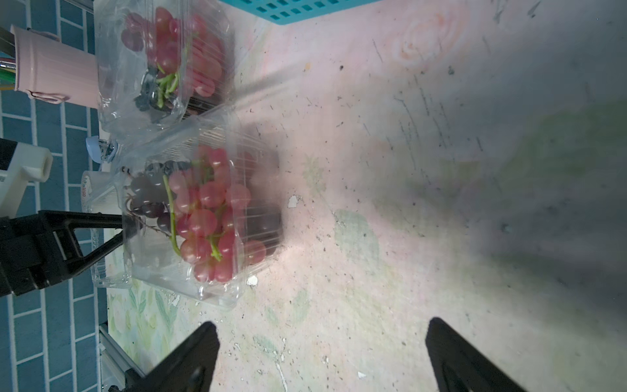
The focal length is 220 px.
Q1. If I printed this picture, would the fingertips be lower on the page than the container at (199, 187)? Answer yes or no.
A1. Yes.

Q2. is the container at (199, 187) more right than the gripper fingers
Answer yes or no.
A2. no

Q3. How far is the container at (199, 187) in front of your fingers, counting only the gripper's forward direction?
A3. Around 8.6 cm to go.

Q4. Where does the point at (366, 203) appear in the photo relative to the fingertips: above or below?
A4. The point at (366, 203) appears above the fingertips in the photo.

